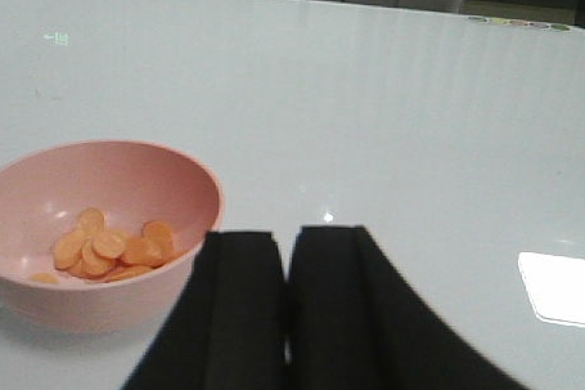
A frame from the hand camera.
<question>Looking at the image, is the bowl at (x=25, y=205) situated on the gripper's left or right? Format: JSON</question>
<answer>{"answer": "left"}</answer>
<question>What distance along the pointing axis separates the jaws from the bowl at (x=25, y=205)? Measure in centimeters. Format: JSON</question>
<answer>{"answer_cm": 22.2}</answer>
